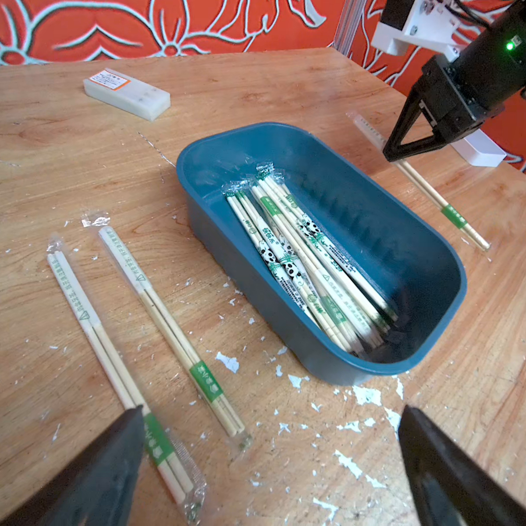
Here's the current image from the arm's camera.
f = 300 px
The approach depth from the fingertips to the small white block at (119, 90) is about 36.7 cm.
Going by the hand-eye camera, the hand must shift toward the small white block at (119, 90) up.
The lateral offset of the small white block at (119, 90) from the gripper fingertips is 19.2 cm to the left.
